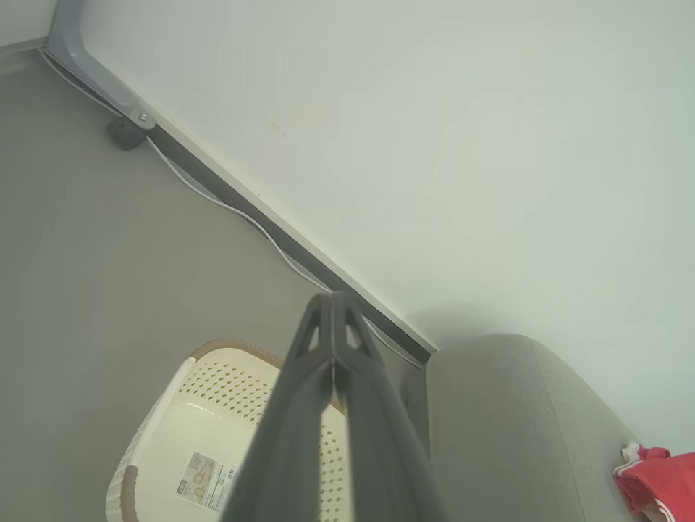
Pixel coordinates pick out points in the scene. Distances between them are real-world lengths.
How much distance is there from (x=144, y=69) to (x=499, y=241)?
0.774m

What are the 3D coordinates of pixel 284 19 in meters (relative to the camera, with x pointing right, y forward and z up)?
(-0.099, 0.571, 0.386)

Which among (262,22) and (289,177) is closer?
(262,22)

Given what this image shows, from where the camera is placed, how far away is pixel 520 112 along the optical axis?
594 mm

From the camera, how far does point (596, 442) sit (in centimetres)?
55.5

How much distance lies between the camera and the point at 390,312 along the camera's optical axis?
927mm

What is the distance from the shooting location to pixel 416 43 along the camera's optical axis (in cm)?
56.2

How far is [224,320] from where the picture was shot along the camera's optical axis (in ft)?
2.094

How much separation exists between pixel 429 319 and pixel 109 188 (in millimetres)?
766

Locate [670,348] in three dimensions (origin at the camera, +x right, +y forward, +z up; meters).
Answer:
(0.785, 0.831, -0.211)

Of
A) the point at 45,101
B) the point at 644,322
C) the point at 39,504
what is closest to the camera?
the point at 39,504

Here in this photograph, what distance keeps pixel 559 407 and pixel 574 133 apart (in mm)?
460

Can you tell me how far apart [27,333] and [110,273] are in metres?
0.142

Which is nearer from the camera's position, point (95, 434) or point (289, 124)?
point (95, 434)

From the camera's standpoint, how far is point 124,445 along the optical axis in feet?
1.405

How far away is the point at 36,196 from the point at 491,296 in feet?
2.944

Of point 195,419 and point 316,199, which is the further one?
point 316,199

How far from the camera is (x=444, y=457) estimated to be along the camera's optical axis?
62.2cm

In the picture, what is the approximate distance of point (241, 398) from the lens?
20.16 inches

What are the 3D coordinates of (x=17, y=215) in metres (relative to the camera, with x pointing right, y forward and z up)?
(-0.474, 0.487, 0.066)

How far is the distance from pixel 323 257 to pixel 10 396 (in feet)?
1.971

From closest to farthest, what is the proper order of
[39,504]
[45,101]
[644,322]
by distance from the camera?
[39,504] → [45,101] → [644,322]

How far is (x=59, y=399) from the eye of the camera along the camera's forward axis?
1.342 feet
